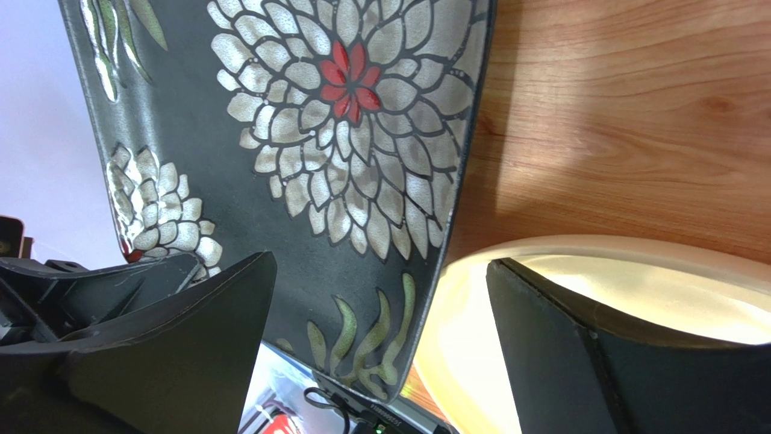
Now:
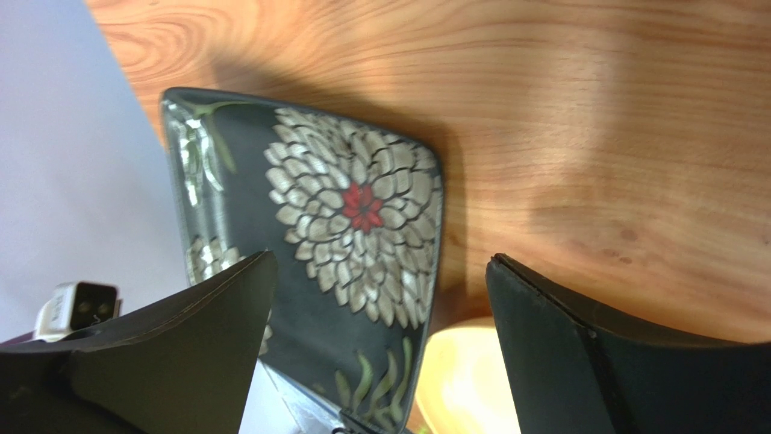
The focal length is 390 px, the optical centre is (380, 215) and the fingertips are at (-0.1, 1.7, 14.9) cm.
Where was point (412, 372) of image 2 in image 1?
[414, 320]
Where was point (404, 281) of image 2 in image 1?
[410, 191]
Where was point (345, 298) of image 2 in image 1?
[322, 223]
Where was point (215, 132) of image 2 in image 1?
out of view
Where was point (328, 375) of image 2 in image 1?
[297, 328]
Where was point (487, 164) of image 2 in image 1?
out of view
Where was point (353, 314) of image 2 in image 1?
[333, 246]
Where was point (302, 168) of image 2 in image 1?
[262, 29]
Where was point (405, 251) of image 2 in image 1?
[414, 144]
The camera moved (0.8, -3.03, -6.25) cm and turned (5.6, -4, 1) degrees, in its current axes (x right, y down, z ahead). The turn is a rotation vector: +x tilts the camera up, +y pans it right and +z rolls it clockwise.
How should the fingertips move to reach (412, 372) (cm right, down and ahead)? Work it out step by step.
In image 1: (414, 320)
Lens distortion: small
Without the rotation = (414, 320) rotated by (-5.6, 4, -1) degrees = (445, 362)
Disparity in x = 445 - 412 = 33 px
Pixels from centre = 445 - 380 = 65 px
Depth = (focal length * move right - pixels from centre * move ahead) / disparity = (390 * 0.8 - 65 * (-6.25)) / 33 = (312 - (-406.25)) / 33 = 718.25 / 33 = 21.8 cm
Right of the camera = (x - centre x) * depth / focal length = (412 - 380) * 21.8 / 390 = 1.8 cm
Down from the camera = (y - centre y) * depth / focal length = (372 - 215) * 21.8 / 390 = 8.8 cm
From the fingertips = (right, down, depth) - fingertips = (1.8, 8.8, 21.8) - (-0.1, 1.7, 14.9) = (1.9, 7.1, 6.9) cm
Between the fingers? no
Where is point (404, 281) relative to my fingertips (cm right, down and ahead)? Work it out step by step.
In image 1: (410, 191)
Lens distortion: small
Without the rotation = (410, 191) rotated by (-5.6, 4, -1) degrees = (437, 228)
Disparity in y = 228 - 281 = -53 px
Pixels from centre = 228 - 215 = 13 px
Depth = (focal length * move down - pixels from centre * move ahead) / disparity = (390 * (-3.03) - 13 * (-6.25)) / (-53) = (-1181.7 - (-81.25)) / (-53) = -1100.45 / (-53) = 20.8 cm
Right of the camera = (x - centre x) * depth / focal length = (404 - 380) * 20.8 / 390 = 1.3 cm
Down from the camera = (y - centre y) * depth / focal length = (281 - 215) * 20.8 / 390 = 3.5 cm
From the fingertips = (right, down, depth) - fingertips = (1.3, 3.5, 20.8) - (-0.1, 1.7, 14.9) = (1.4, 1.8, 5.9) cm
Between the fingers? no
